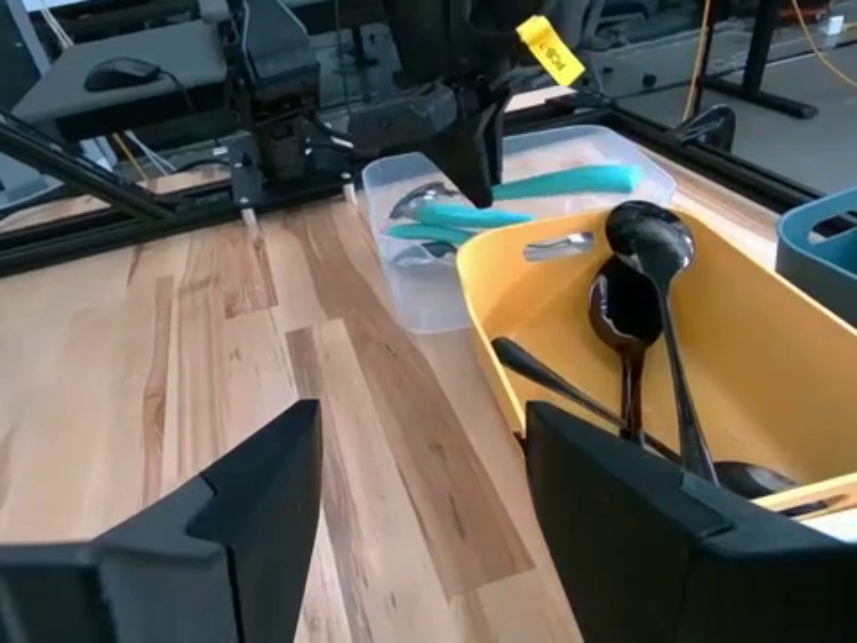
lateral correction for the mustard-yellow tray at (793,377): Right
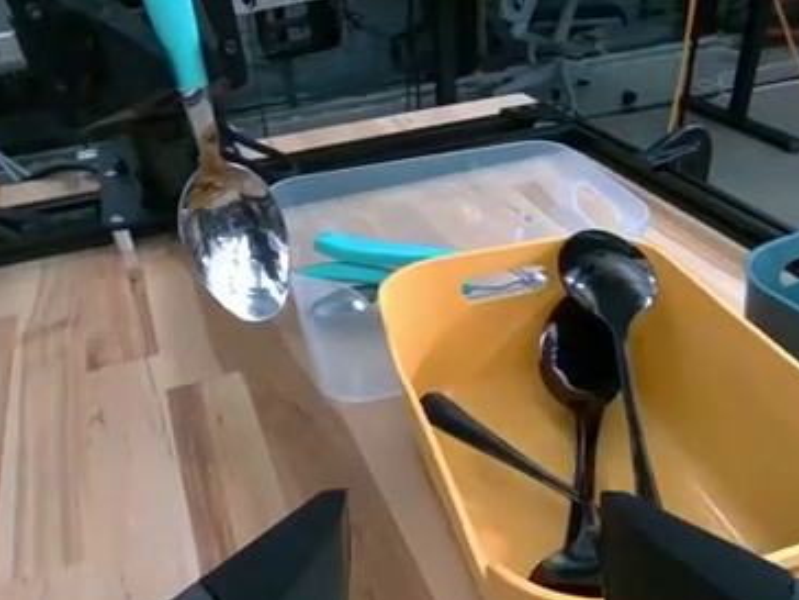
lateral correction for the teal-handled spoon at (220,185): Left
